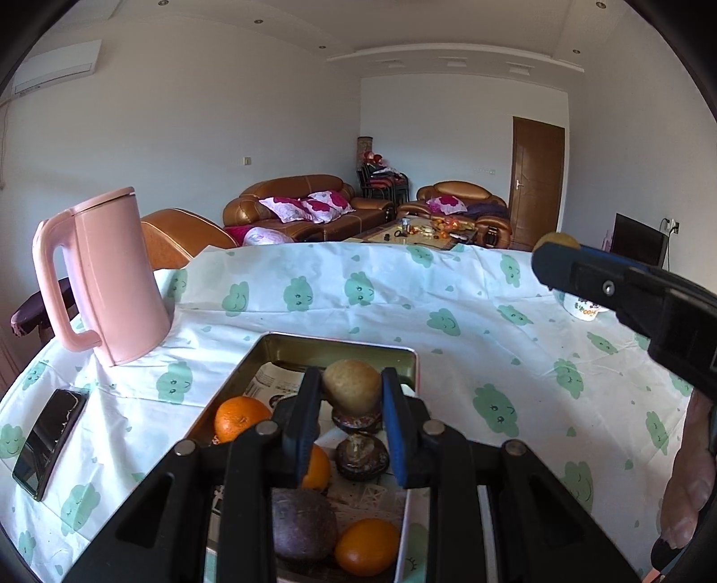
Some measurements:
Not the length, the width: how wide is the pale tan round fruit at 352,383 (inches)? 0.9 in
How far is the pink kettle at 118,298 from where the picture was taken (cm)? 24.6 cm
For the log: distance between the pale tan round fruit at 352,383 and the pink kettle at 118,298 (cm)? 32.2 cm
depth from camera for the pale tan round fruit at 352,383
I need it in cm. 10.5 cm
